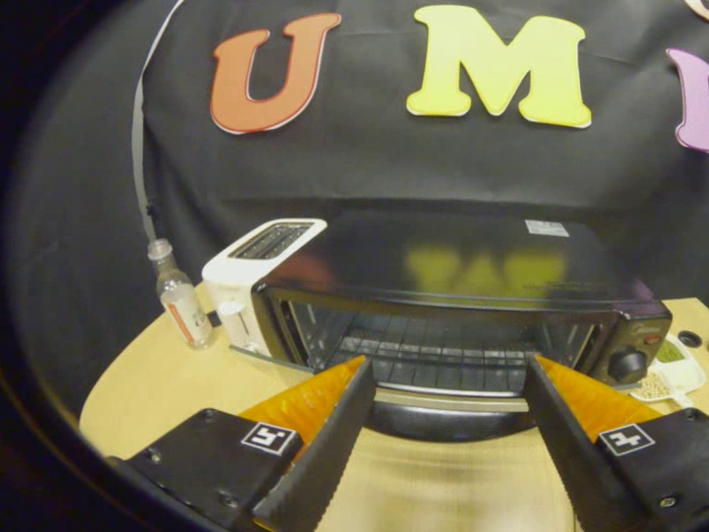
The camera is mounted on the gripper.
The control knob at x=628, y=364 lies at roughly 15cm from the camera.
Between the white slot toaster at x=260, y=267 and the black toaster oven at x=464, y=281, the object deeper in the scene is the white slot toaster.
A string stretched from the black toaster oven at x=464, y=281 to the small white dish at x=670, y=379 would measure 37cm.
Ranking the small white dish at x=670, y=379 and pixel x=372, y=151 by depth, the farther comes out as pixel x=372, y=151.
